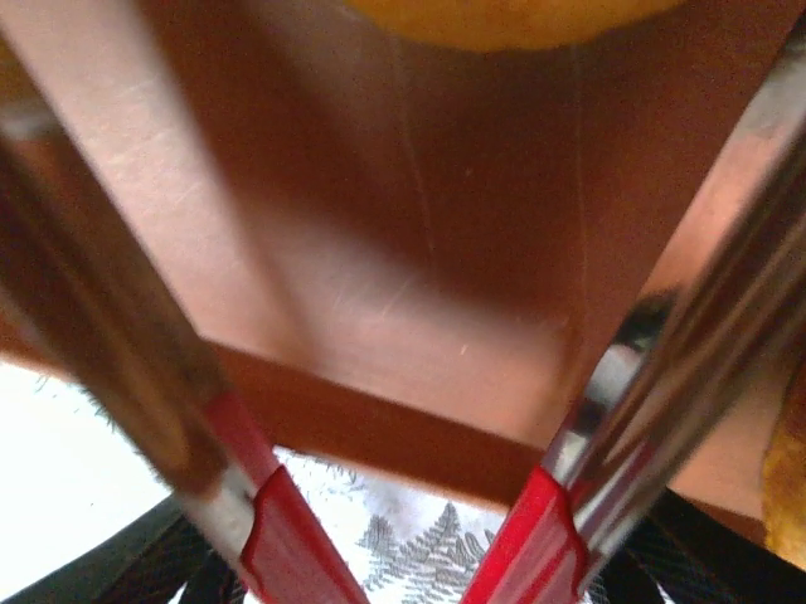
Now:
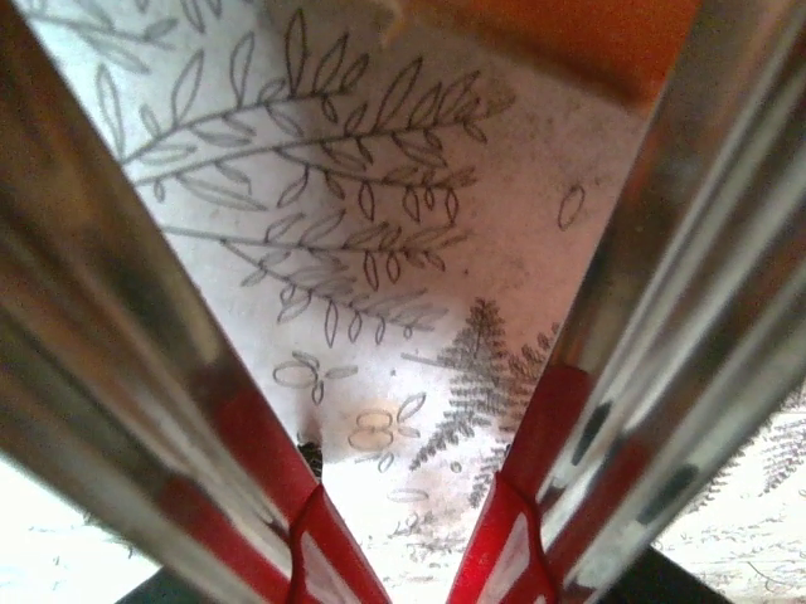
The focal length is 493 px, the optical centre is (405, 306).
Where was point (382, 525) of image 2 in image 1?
out of view
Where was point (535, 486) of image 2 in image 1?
on the gripper
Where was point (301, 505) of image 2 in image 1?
on the gripper
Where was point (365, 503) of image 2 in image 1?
out of view
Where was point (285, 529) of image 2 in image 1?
on the gripper
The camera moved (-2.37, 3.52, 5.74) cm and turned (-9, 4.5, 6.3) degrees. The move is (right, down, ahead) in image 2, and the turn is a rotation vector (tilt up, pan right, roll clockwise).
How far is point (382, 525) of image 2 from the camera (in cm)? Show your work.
In image 1: out of view, so can't triangulate
Depth ≈ 12.3 cm
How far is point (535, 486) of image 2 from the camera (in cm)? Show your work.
In image 1: it moves with the camera, so can't triangulate
Depth ≈ 7.8 cm
